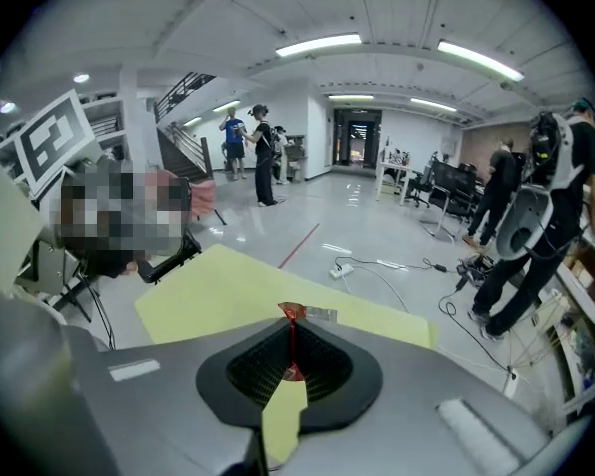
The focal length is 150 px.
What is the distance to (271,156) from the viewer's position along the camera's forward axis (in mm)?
2230

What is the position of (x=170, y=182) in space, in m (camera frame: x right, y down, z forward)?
(-0.836, -0.375, 0.793)

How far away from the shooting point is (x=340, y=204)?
2.54m

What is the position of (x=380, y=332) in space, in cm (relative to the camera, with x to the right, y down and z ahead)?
(24.3, 27.3, 36.4)

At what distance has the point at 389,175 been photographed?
325.6 cm

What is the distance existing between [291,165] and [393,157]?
2.43 metres

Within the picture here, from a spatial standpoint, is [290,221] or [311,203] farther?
[311,203]

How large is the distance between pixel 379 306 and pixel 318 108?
528.5cm

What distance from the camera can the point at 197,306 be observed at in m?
0.43

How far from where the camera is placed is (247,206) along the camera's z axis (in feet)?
8.22

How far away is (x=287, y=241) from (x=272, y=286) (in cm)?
105.5

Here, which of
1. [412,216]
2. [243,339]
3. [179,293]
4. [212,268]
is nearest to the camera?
[243,339]

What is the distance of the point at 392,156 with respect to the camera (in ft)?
8.16

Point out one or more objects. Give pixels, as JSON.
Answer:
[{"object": "thin red-and-silver foil wrapper", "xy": [296, 312]}]

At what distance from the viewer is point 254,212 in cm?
227.1

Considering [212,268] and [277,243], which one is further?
[277,243]

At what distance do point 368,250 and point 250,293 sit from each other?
127.4 centimetres

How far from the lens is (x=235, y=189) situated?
3.57 m
